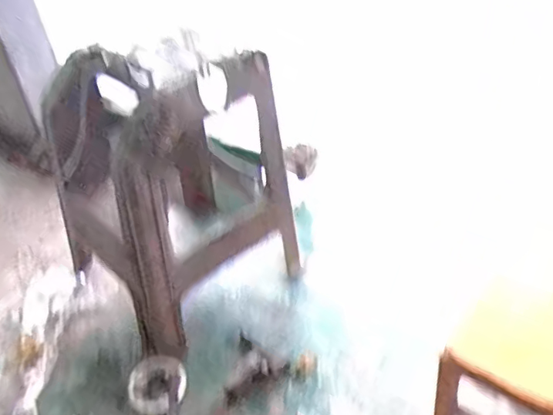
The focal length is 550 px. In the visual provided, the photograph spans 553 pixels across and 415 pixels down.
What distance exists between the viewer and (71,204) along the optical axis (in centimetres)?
149.3

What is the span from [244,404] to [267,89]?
687mm

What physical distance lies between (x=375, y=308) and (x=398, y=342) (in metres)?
0.14

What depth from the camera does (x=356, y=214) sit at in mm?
1771

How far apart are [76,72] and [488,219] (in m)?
1.21

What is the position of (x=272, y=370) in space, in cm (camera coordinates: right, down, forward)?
(-0.9, 36.6, 124.0)

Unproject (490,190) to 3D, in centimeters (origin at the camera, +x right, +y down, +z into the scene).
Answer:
(65.8, -5.3, 169.7)

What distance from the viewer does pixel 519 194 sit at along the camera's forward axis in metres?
1.67

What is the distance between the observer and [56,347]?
4.474ft

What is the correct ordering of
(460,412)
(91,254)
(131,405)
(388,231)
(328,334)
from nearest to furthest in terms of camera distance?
(460,412) < (131,405) < (328,334) < (91,254) < (388,231)

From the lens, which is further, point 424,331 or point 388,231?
point 388,231

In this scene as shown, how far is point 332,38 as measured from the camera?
1.95 meters

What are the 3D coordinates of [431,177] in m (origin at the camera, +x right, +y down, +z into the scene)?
(0.491, -0.094, 1.751)

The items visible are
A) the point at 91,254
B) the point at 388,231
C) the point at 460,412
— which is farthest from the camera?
the point at 388,231

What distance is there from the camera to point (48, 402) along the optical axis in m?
1.26

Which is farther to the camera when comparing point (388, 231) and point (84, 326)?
point (388, 231)

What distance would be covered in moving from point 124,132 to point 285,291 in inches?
24.15

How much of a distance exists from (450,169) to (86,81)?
43.83 inches

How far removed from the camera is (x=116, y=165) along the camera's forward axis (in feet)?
3.54

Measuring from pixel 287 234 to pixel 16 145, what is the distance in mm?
1208

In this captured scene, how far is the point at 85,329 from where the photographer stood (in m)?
1.39

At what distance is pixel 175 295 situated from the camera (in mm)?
1265
